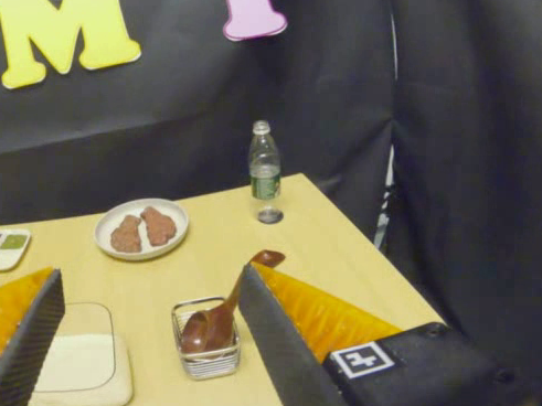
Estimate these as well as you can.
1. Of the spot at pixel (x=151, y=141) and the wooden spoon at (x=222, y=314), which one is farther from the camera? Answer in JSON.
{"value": "spot at pixel (x=151, y=141)"}
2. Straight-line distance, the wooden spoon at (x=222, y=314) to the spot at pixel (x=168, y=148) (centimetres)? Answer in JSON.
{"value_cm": 58.2}
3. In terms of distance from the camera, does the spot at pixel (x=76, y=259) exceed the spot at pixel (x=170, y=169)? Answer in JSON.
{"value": false}
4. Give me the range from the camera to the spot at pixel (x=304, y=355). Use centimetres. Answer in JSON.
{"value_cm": 9.5}
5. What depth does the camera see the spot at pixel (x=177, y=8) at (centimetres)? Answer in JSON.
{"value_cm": 72.0}
